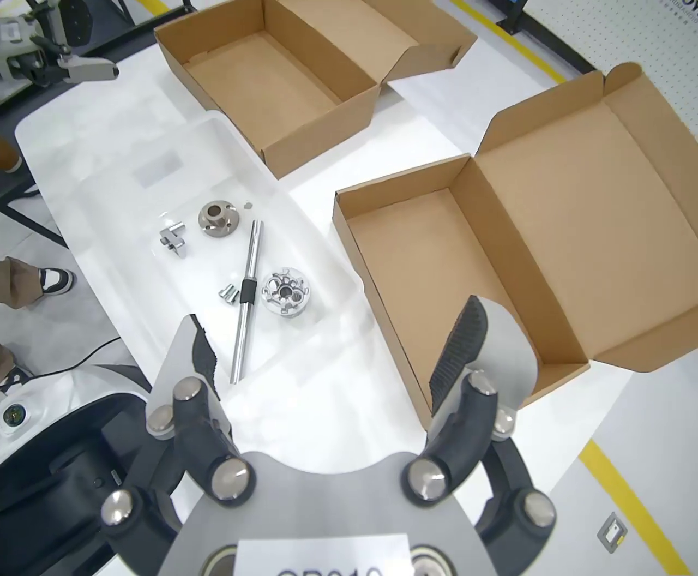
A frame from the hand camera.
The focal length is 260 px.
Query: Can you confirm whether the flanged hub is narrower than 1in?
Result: no
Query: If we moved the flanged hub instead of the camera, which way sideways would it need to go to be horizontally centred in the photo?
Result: right
